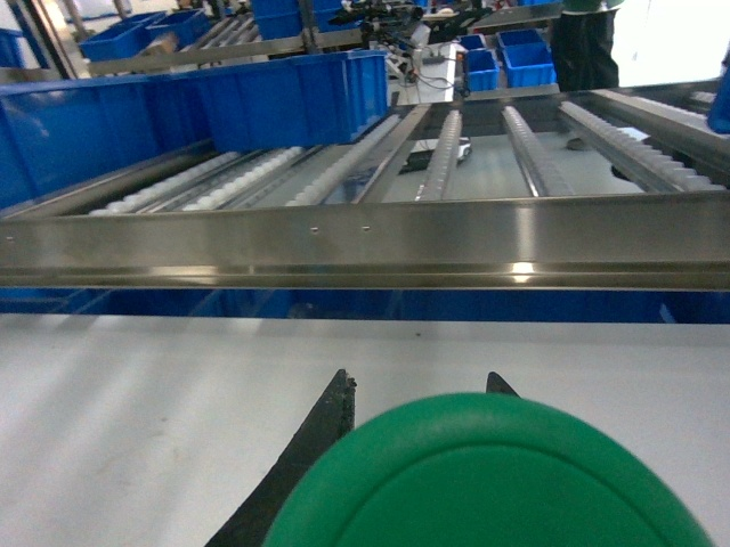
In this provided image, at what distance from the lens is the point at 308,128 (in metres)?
0.952

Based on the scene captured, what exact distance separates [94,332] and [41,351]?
67 millimetres

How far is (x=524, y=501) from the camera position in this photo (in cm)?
6.9

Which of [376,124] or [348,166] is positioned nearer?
[348,166]

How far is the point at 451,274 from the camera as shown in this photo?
483mm

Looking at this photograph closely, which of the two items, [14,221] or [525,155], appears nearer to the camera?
[14,221]

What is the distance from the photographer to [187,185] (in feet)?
2.602

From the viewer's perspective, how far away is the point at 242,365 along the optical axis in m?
0.547

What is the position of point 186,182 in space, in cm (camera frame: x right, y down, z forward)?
(-33.1, -17.2, 79.8)

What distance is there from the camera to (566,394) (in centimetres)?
45.5

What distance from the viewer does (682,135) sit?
725 millimetres

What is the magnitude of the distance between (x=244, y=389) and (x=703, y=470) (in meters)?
0.445

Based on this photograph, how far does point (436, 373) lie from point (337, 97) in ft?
2.092

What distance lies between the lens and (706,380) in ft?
1.477

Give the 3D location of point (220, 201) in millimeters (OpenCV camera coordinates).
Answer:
(-222, -115, 655)

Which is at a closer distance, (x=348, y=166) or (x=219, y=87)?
(x=348, y=166)

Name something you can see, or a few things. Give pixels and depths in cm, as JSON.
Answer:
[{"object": "green button", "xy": [491, 472], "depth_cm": 8.2}]

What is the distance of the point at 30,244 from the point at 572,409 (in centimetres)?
65.5
